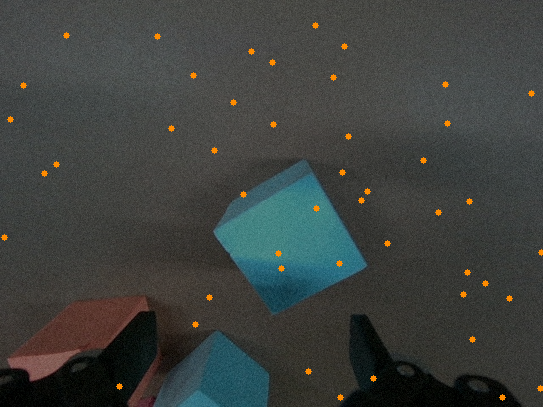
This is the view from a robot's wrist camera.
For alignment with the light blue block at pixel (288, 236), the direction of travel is right.
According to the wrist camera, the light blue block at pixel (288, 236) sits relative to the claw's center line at 4.7cm up.
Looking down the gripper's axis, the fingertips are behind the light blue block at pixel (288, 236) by 0.8cm.
